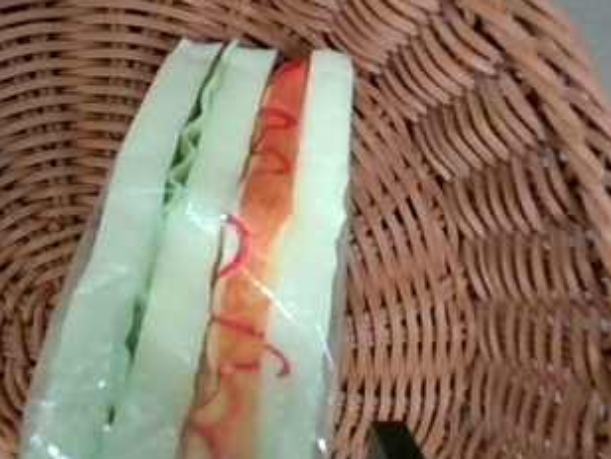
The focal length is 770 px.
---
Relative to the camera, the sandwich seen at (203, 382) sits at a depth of 13.6cm.
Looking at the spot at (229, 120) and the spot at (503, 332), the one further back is the spot at (503, 332).
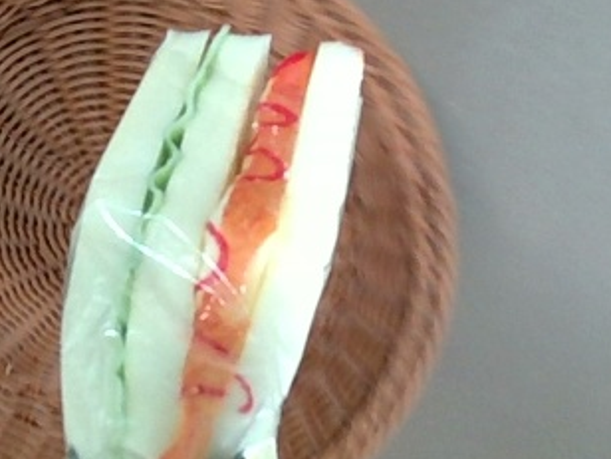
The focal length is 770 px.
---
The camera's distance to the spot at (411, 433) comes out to 40.4cm.
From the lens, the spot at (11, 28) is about 33.7cm away.
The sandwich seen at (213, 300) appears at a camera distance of 14.6cm.
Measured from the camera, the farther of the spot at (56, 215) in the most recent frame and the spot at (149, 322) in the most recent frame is the spot at (56, 215) in the most recent frame.
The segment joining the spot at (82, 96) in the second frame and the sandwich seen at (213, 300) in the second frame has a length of 22.7cm.
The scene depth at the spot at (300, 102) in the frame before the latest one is 18.1cm.
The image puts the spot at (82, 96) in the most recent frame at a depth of 34.3cm.
